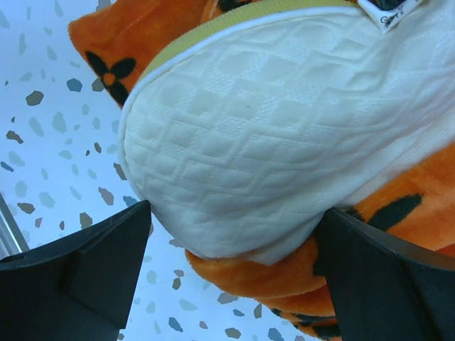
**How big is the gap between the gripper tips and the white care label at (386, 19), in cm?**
10.5 centimetres.

